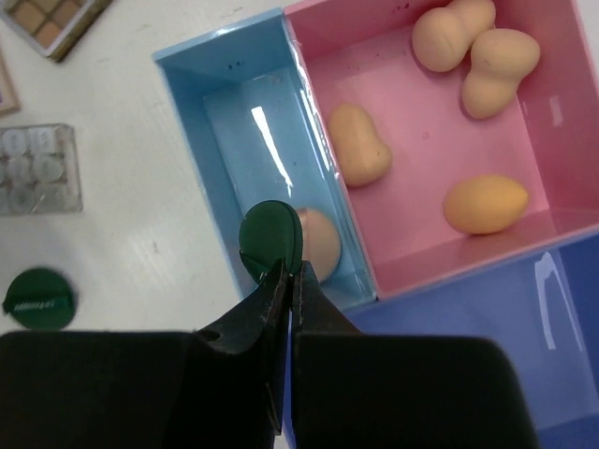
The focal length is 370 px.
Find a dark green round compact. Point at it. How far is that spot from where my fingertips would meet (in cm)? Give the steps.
Where the fingertips would meet: pixel (293, 269), depth: about 14.9 cm
Dark green round compact: pixel (40, 296), depth: about 27.8 cm
Forward = object depth - fingertip depth = 27.8 - 14.9 = 12.9 cm
Right of the fingertips: about -19.8 cm
Down from the fingertips: about 3.8 cm
Straight-line distance = sqrt(forward^2 + right^2 + down^2) = sqrt(12.9^2 + (-19.8)^2 + 3.8^2) = 23.9 cm
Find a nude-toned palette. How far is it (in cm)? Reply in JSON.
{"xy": [52, 25], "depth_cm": 26.1}
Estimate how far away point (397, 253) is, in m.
0.271
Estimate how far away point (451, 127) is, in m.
0.264
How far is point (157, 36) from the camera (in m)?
0.268
